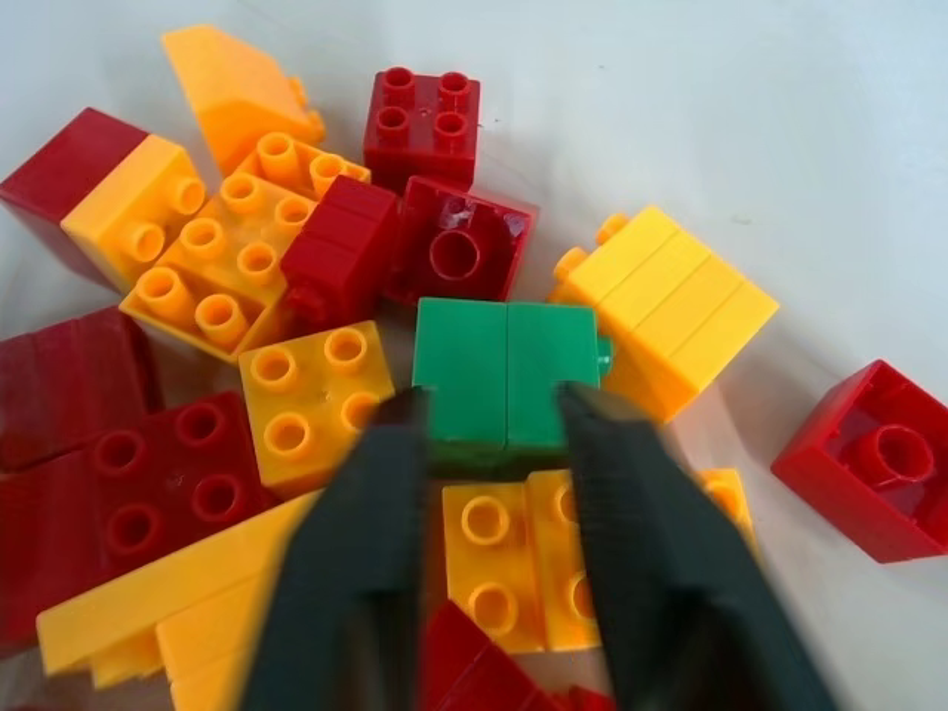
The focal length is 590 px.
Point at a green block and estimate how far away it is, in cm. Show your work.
Position in the image: (459, 334)
Endpoints: (459, 301), (459, 459)
Size in pixels = 459 - 301 = 158 px
Real size ~ 3.2 cm
Distance from the camera = focal length * real size / size in pixels = 590 * 3.2 / 158 = 11.9 cm
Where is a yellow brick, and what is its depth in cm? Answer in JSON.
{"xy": [314, 388], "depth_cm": 11.5}
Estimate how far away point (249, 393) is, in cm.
11.4
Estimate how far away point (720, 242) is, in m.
0.161
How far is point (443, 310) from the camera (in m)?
0.118
